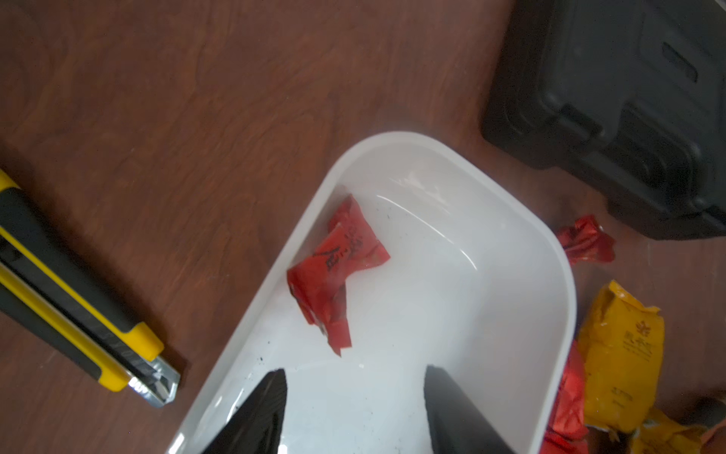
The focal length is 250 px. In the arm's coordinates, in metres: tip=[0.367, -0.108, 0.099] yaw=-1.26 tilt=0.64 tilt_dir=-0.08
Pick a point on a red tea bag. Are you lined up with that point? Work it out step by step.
Red tea bag: at (586, 243)
Spot straight below the gripper: (336, 341)
Offset right in the picture: about 0.217 m
Offset up in the picture: about 0.053 m
Picture right, in the arm's axes = (cos(yaw), sin(yaw)) = (cos(-1.26), sin(-1.26)) = (0.306, -0.952)
Picture up, in the arm's axes = (-sin(yaw), cos(yaw)) = (0.952, 0.306)
Move = offset right * picture right + offset up * picture up = 0.217 * (0.306, -0.952) + 0.053 * (0.952, 0.306) = (0.117, -0.190) m
New position = tip + move = (0.367, -0.108) + (0.117, -0.190) = (0.484, -0.298) m
Distance to move = sqrt(0.117^2 + (-0.190)^2) = 0.223 m
Lined up (within 0.02 m)? 0.223 >= 0.02, so no
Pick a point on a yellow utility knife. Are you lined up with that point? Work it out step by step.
Yellow utility knife: at (104, 344)
Spot straight below the gripper: (336, 341)
Offset right in the picture: about -0.125 m
Offset up in the picture: about -0.002 m
Picture right, in the arm's axes = (cos(yaw), sin(yaw)) = (cos(-1.26), sin(-1.26)) = (0.306, -0.952)
Picture up, in the arm's axes = (-sin(yaw), cos(yaw)) = (0.952, 0.306)
Move = offset right * picture right + offset up * picture up = -0.125 * (0.306, -0.952) + (-0.002) * (0.952, 0.306) = (-0.040, 0.118) m
New position = tip + move = (0.367, -0.108) + (-0.040, 0.118) = (0.327, 0.010) m
Distance to move = sqrt((-0.040)^2 + 0.118^2) = 0.125 m
Lined up (within 0.02 m)? 0.125 >= 0.02, so no
